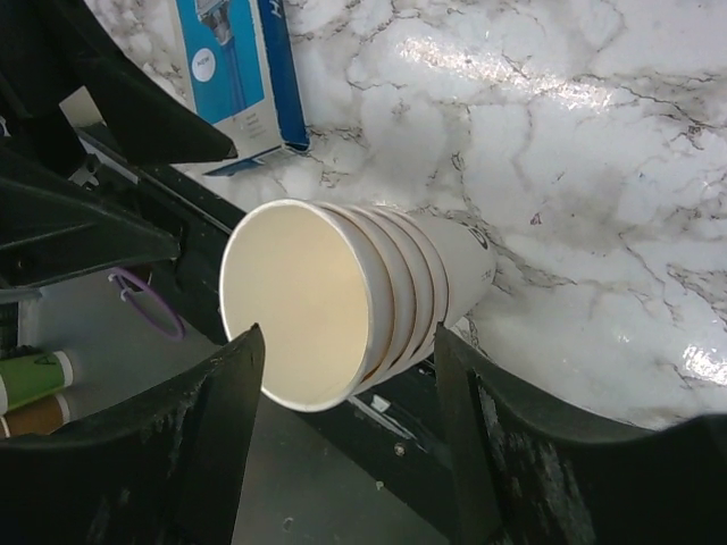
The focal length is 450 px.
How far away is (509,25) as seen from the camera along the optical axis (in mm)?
285

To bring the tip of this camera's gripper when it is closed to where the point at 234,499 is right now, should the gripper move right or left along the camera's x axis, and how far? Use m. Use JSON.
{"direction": "left", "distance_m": 0.026}

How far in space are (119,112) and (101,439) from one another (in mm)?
259

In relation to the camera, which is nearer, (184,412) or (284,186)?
(184,412)

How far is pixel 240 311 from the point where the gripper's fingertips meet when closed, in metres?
0.083

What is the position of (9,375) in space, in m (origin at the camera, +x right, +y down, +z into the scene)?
(-0.534, 0.150, 0.658)

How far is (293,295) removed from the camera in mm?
228

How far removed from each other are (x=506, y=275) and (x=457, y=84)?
0.138m

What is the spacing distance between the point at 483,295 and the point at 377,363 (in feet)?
0.505

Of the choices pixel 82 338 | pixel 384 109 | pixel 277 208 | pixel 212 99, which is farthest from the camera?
pixel 82 338

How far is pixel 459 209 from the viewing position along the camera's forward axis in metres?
0.323

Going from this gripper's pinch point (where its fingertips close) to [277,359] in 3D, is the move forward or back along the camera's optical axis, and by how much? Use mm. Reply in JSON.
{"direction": "forward", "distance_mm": 60}

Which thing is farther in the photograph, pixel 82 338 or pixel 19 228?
pixel 82 338

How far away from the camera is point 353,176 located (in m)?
0.369

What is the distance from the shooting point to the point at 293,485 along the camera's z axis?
0.466 m

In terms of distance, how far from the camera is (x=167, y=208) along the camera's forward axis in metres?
0.515

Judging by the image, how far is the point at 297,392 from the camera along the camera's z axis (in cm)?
19.4

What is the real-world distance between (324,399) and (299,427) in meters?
0.290

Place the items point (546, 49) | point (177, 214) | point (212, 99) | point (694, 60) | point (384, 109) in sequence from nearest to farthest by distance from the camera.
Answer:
point (694, 60) → point (546, 49) → point (384, 109) → point (212, 99) → point (177, 214)

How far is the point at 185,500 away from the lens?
7.8 cm

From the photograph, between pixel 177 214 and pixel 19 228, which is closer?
pixel 19 228

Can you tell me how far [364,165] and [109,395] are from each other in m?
0.569

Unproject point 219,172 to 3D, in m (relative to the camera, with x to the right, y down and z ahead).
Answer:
(-0.141, -0.099, 0.428)

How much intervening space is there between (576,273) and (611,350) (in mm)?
53

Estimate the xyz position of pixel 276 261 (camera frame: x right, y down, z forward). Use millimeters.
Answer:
(-44, -6, 218)

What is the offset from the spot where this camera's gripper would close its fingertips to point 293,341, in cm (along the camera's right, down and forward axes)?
(-3.0, 1.3, 6.9)

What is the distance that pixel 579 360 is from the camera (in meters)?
0.293
